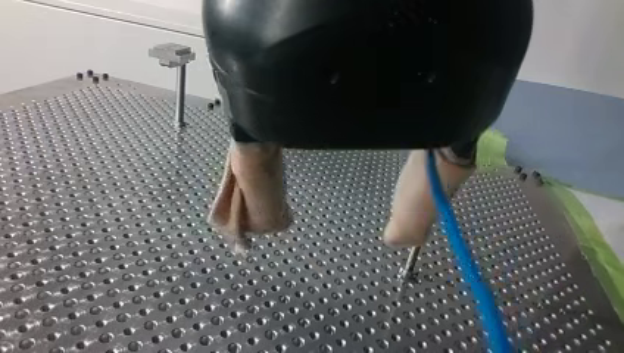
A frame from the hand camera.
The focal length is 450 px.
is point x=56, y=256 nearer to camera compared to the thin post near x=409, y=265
yes

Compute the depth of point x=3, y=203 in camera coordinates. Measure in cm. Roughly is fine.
41

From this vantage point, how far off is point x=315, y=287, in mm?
376

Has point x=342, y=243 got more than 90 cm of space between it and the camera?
no

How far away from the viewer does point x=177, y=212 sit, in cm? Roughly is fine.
44

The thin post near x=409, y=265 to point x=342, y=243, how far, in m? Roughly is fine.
0.07

